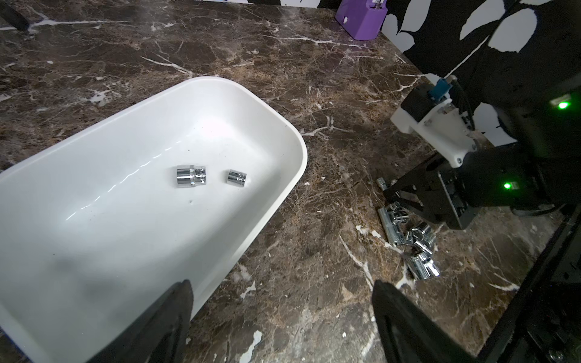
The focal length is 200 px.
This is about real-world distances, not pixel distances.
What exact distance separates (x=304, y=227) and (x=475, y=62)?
636mm

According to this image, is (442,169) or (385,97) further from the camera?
(385,97)

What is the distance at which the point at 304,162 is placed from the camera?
216 mm

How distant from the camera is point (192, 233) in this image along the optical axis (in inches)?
8.36

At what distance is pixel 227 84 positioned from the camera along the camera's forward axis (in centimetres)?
24.3

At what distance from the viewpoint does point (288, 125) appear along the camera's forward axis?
0.235 metres

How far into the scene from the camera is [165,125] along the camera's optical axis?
0.755 feet

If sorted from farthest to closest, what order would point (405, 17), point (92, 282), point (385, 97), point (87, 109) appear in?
point (405, 17), point (385, 97), point (87, 109), point (92, 282)

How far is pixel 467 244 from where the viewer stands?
1.012 ft

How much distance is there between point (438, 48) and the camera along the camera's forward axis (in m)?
0.580

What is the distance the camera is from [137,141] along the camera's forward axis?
21.1cm

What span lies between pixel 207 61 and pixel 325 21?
0.382 metres

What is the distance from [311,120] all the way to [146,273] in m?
0.291

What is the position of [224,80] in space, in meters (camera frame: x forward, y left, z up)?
(0.242, 0.073, 0.106)

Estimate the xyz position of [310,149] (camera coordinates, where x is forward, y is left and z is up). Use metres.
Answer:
(0.315, -0.039, 0.039)

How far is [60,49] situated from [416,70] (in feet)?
2.396

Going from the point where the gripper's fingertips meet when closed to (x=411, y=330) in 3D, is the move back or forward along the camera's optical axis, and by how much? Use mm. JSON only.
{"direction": "back", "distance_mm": 26}

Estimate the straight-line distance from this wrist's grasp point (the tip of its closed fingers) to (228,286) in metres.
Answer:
0.131

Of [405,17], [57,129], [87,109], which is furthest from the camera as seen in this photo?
[405,17]

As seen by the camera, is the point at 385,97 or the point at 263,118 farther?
the point at 385,97

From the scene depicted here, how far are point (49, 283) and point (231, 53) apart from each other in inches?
14.78

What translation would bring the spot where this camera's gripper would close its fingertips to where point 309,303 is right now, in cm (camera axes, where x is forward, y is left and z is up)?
(11.8, -2.5, -7.5)

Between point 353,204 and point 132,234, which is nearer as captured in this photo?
point 132,234

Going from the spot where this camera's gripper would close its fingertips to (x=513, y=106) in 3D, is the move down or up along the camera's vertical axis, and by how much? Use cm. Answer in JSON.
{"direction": "up", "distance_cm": 9.1}

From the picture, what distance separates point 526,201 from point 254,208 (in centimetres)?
25.2

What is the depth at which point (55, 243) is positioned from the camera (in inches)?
6.98

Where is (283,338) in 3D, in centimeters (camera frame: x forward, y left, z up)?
(19.3, 0.2, -14.4)
